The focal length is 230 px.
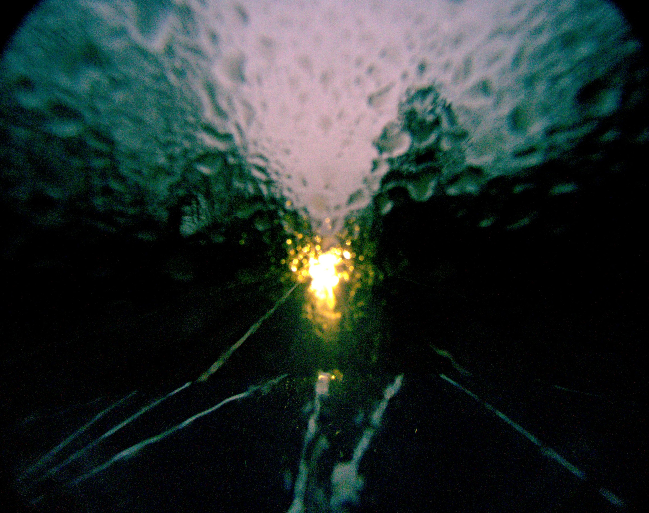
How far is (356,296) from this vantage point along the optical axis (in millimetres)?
8920

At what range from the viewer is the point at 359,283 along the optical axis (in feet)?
42.1

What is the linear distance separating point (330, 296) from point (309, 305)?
1580 millimetres

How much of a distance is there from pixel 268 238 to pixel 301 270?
14063mm

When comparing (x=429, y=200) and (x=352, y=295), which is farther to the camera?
(x=429, y=200)

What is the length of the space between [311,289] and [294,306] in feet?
12.0

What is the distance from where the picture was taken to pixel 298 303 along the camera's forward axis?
8.13 meters

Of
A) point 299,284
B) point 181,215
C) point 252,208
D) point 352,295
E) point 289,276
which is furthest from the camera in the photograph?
point 252,208

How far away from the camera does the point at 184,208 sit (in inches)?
564

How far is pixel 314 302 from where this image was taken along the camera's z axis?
8211mm

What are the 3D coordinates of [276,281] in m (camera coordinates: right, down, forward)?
(-3.33, 1.54, 15.44)

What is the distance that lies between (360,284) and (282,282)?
535 cm

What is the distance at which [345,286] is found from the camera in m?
11.8

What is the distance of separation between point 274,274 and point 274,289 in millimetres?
10168

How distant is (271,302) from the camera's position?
8495mm

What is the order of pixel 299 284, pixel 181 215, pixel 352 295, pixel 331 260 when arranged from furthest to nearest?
pixel 331 260
pixel 181 215
pixel 299 284
pixel 352 295

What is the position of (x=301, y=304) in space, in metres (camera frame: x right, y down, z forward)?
(-0.85, 1.59, 7.91)

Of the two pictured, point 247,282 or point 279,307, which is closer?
point 279,307

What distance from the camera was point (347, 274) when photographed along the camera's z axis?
59.4 ft

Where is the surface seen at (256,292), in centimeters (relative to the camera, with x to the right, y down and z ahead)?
(-336, 161, 1110)

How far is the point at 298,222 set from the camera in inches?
3026

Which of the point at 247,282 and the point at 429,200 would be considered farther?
the point at 429,200

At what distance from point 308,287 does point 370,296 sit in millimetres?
4013
